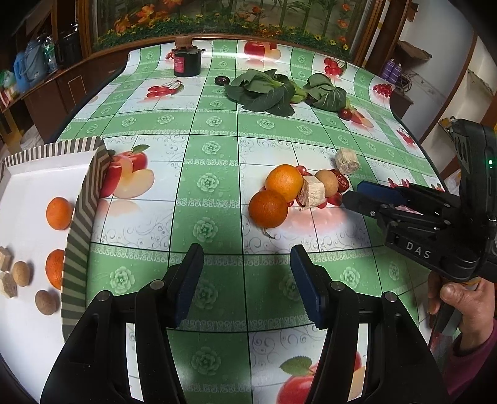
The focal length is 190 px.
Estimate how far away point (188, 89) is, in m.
0.280
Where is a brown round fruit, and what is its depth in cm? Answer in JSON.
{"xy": [268, 208], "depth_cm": 14.0}
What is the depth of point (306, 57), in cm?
36.5
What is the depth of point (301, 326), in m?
0.119
